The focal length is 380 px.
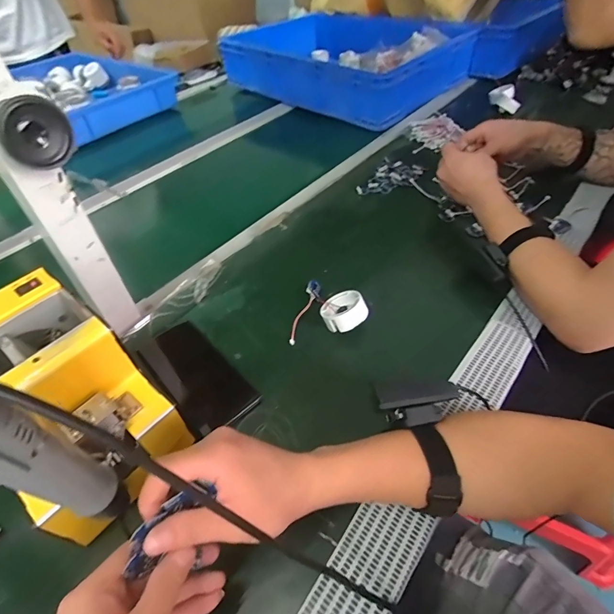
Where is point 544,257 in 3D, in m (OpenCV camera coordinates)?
(0.274, -0.057, 0.437)

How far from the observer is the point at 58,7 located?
1.35 m

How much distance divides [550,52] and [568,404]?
3.482 feet

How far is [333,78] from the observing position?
0.88m

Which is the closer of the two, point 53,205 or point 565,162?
point 53,205

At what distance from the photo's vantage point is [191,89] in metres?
1.19

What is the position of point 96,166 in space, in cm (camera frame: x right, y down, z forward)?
(-58.7, -39.1, 105.1)

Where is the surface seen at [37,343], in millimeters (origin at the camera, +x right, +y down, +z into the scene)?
(-257, 35, 358)

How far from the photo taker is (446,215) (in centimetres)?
64.7

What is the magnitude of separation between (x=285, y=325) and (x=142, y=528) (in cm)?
28.7

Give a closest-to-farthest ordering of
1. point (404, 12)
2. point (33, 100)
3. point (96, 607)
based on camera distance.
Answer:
point (96, 607)
point (33, 100)
point (404, 12)

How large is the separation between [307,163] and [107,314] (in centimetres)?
82.4

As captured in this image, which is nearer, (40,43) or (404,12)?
(404,12)

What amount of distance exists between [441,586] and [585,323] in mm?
361

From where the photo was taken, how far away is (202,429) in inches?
30.04

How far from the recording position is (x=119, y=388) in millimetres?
337

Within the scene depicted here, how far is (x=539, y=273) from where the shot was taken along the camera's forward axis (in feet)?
1.44

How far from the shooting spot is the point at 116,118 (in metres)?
0.96

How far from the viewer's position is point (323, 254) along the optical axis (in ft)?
1.92

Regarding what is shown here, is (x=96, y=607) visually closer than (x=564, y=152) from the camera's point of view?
Yes

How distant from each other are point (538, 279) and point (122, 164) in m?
1.11

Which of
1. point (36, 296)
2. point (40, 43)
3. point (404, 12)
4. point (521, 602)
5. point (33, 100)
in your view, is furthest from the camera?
point (40, 43)

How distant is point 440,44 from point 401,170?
43.8cm
